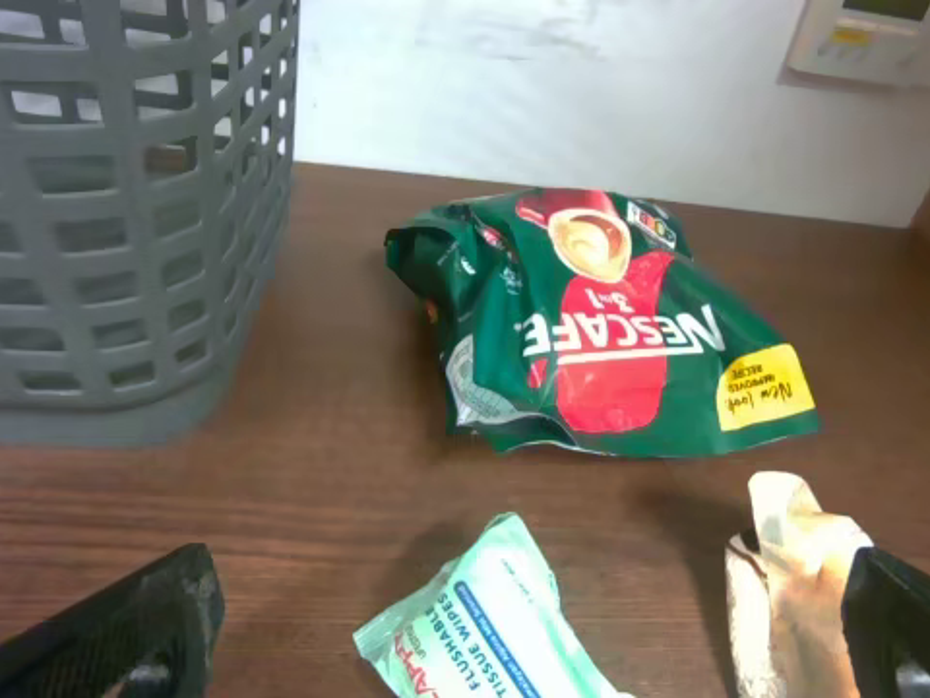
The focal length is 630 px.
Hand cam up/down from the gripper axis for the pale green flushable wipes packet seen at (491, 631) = Down
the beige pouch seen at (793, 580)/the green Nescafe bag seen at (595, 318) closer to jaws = The beige pouch
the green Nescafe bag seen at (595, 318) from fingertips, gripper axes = 0.031 m to the right; 0.052 m down; 0.233 m forward
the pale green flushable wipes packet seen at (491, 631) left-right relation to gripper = Left
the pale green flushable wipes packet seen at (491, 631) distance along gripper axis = 0.081 m
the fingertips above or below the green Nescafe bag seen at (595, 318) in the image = Below
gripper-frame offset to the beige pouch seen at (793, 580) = 0.105 m to the right; 0.120 m down; 0.120 m forward
